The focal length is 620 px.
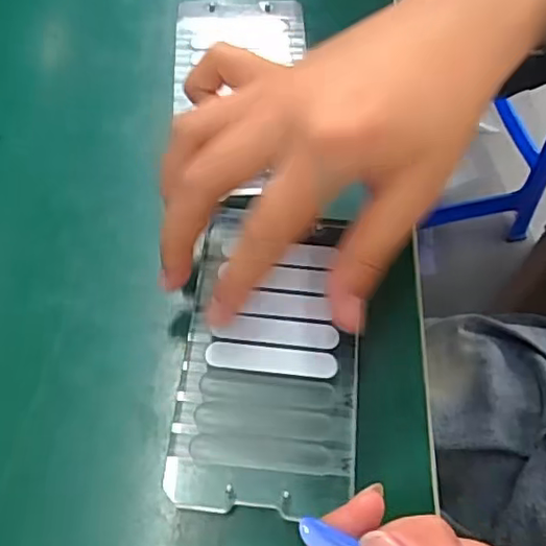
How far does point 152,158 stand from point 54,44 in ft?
0.306

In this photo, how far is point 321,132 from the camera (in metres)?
0.199

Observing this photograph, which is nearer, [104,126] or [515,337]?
[104,126]

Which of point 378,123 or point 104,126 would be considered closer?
point 378,123

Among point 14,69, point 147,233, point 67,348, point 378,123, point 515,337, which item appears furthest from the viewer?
point 515,337

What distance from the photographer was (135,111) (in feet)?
1.025

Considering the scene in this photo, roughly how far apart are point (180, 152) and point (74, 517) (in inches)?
5.46

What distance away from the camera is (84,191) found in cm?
29.2

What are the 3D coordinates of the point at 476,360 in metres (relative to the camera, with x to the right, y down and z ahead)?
(0.139, 0.060, 0.428)

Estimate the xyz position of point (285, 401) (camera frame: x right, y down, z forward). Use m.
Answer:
(0.005, 0.049, 0.239)

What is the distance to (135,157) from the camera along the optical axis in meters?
0.302

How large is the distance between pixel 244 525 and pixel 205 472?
2.4 cm

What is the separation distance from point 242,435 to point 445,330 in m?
0.264

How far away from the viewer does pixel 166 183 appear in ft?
0.745

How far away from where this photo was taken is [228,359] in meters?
0.245

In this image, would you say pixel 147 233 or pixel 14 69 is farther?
pixel 14 69

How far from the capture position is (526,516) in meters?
0.334

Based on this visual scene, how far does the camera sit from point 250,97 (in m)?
0.225

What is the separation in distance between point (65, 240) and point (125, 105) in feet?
0.263

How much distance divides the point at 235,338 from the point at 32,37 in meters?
0.210

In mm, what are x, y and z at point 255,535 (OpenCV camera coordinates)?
(-6, 95, 227)

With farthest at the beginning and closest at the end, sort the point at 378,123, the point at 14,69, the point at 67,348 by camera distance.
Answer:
the point at 14,69, the point at 67,348, the point at 378,123

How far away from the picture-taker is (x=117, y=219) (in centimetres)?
28.8
